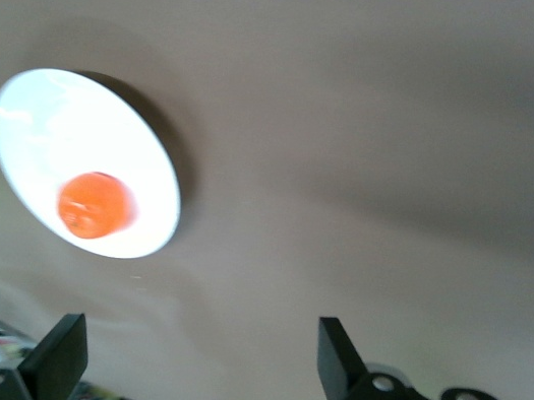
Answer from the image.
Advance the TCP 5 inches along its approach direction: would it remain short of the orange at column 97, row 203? yes
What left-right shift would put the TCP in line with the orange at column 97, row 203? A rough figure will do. left 5 inches
